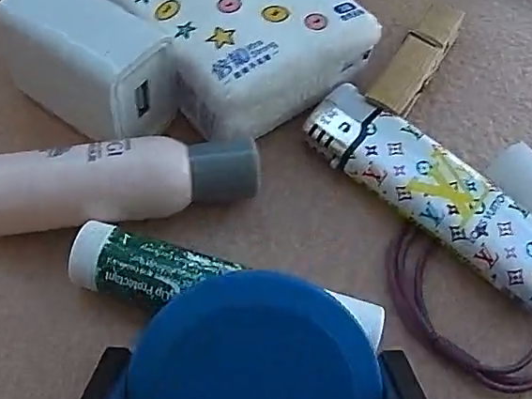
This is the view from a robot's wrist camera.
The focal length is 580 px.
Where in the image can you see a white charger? (81, 53)
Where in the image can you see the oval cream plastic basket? I can't spot any oval cream plastic basket.
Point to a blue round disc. (254, 391)
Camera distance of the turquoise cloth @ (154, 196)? No turquoise cloth in view, so I can't say.
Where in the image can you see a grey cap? (225, 173)
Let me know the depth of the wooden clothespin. About 17.6 centimeters.
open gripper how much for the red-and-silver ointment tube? There isn't a red-and-silver ointment tube in this view.
